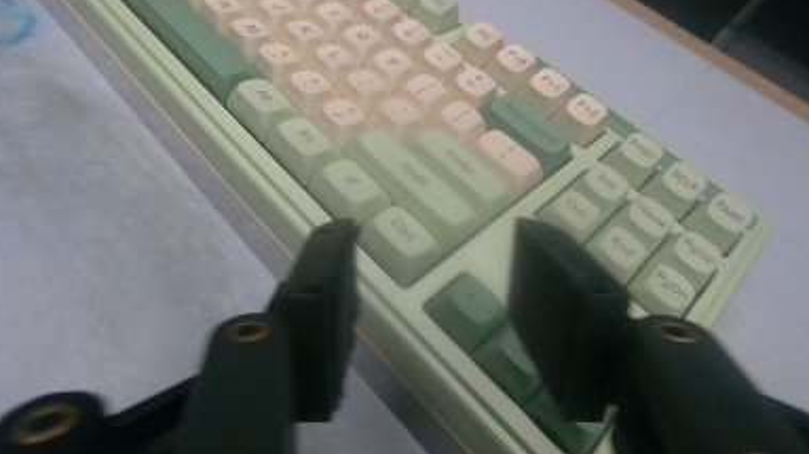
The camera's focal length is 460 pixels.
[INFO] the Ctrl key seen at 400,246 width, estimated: 22 mm
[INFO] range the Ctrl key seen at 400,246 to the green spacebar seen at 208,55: 102 mm
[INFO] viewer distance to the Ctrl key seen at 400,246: 133 mm
